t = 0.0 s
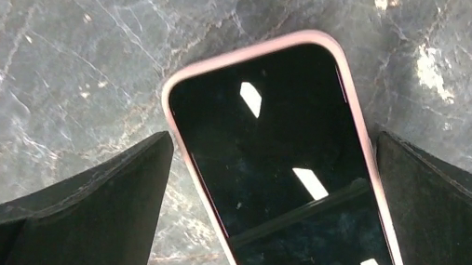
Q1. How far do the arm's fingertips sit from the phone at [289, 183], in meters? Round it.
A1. About 0.02m

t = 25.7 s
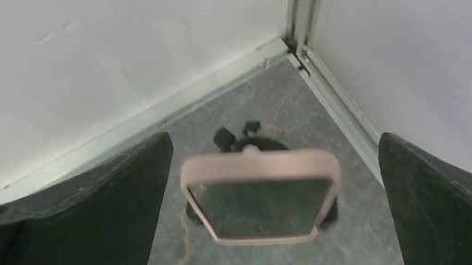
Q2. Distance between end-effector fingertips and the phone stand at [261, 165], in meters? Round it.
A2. About 0.02m

